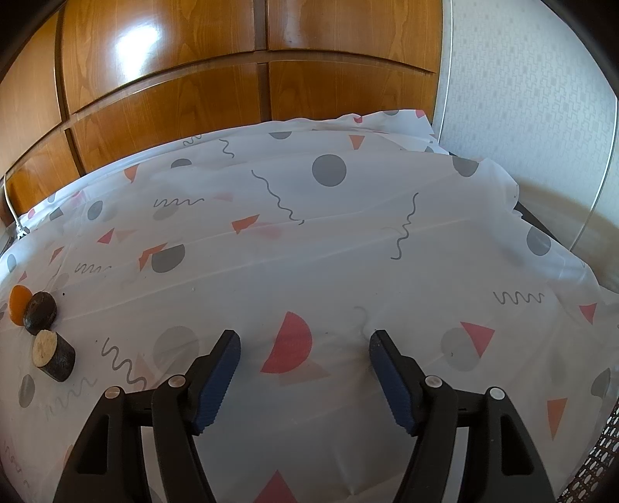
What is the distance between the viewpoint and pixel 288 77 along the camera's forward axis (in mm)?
309

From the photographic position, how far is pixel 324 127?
1.137 ft

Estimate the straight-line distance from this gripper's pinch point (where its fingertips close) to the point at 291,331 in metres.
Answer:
0.010

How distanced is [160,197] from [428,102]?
56.7 centimetres

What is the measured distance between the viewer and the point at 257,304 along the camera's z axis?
0.137 m

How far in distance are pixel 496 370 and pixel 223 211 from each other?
249mm

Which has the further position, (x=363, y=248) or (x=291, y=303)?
(x=363, y=248)

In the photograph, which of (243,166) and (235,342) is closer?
(235,342)

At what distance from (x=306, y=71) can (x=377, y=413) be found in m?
0.466

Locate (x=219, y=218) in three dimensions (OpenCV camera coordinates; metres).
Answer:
(-0.076, -0.047, 0.202)

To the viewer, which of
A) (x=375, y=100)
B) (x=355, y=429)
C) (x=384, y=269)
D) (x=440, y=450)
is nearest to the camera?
(x=440, y=450)

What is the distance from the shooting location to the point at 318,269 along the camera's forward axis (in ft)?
0.508

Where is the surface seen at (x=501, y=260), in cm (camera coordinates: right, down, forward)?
(17.7, -0.9, 15.9)

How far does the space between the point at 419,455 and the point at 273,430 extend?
0.223ft

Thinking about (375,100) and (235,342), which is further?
(375,100)

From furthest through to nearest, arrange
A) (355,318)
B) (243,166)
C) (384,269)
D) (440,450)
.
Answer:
1. (243,166)
2. (384,269)
3. (355,318)
4. (440,450)

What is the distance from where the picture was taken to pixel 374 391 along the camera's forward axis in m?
0.100

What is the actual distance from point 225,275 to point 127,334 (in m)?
0.080

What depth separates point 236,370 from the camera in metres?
0.109

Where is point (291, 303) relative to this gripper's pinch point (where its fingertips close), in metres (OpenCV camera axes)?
(-0.009, -0.017, 0.008)

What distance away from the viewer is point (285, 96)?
0.335 metres

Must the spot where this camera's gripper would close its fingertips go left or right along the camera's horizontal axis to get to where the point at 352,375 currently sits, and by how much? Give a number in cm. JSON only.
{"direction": "right", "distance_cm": 2.3}

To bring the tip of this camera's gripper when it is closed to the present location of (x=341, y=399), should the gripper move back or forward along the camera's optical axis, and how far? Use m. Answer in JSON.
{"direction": "back", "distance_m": 0.030}

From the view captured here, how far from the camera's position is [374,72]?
327 mm

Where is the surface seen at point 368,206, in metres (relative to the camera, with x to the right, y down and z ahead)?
(0.057, -0.056, 0.200)

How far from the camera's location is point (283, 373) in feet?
0.357

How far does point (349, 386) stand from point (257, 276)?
8.8 cm
